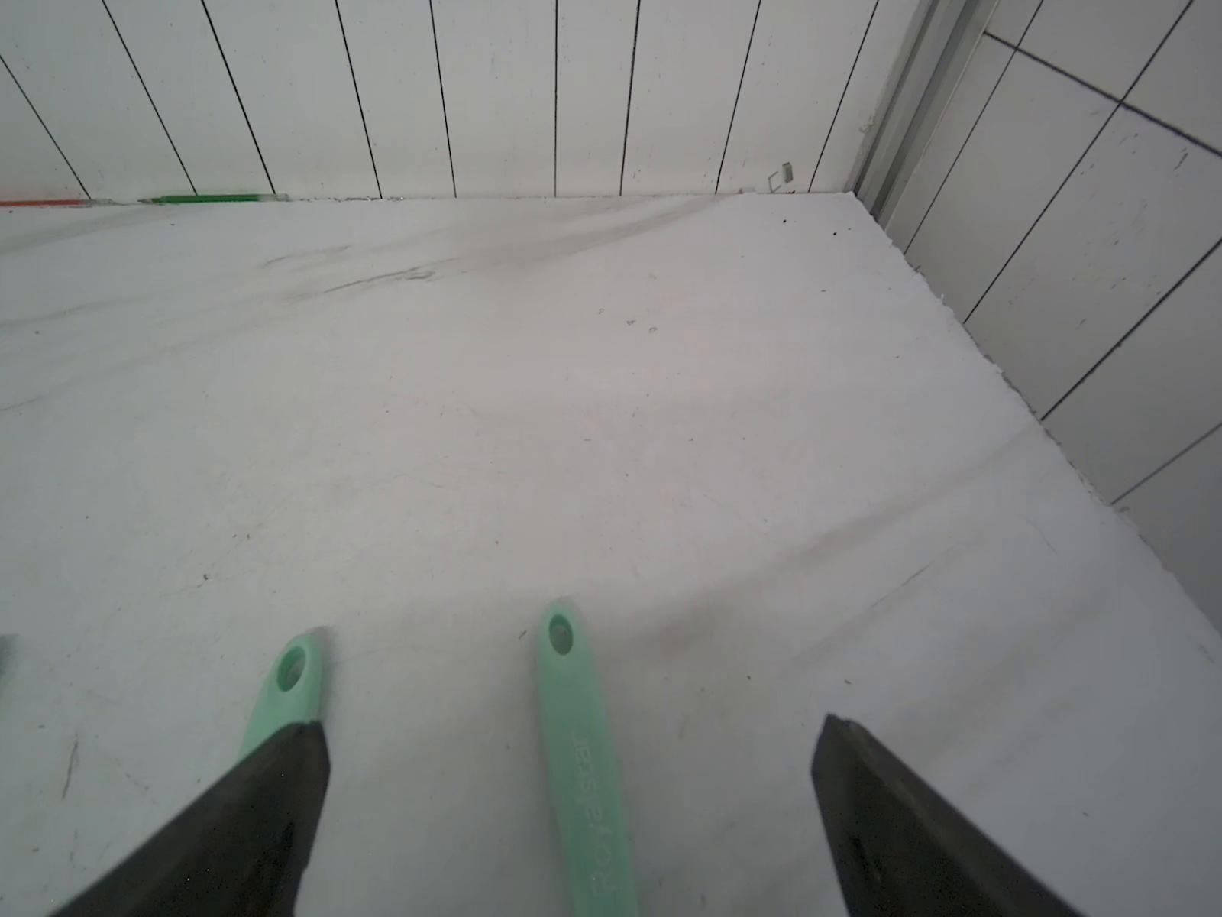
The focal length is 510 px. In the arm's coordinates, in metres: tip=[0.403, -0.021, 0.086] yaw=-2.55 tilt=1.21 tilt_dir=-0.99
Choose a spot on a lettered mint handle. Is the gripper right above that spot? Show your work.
Lettered mint handle: at (588, 792)
Spot straight below the gripper: (562, 819)
Gap right in the picture ≈ 0.008 m
Gap up in the picture ≈ 0.006 m
Picture right, in the arm's axes = (cos(yaw), sin(yaw)) = (cos(-2.55), sin(-2.55)) = (-0.830, -0.558)
Picture up, in the arm's axes = (-sin(yaw), cos(yaw)) = (0.558, -0.830)
Move = gap right × picture right + gap up × picture up = 0.008 × (-0.830, -0.558) + 0.006 × (0.558, -0.830) = (-0.003, -0.009) m
Target = tip + move = (0.403, -0.021) + (-0.003, -0.009) = (0.400, -0.030) m
Length of the move = √((-0.003)² + (-0.009)²) = 0.009 m
Lined up (within 0.02 m)? 0.009 < 0.02, so yes
